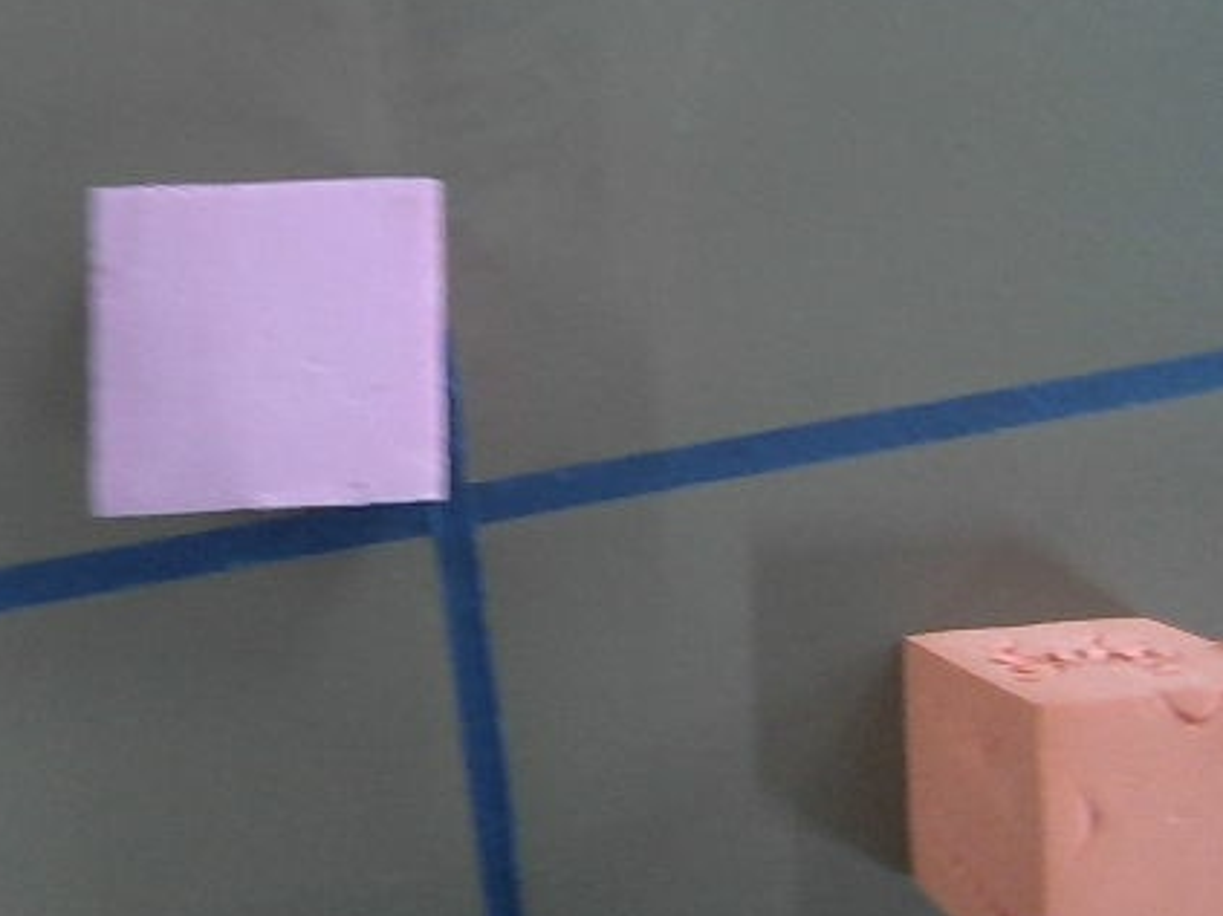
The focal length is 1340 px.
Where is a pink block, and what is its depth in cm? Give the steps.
Pixel: (267, 319)
Opposite edges: (90, 352), (442, 341)
Apparent span = √((442 − 90)² + (352 − 341)²) = 352 px
True span ≈ 6.3 cm
Depth = focal length × true span ÷ apparent span = 1340 × 6.3 ÷ 352 = 24.0 cm
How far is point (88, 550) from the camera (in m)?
0.29
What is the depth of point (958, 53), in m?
0.32
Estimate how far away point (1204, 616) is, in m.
0.33
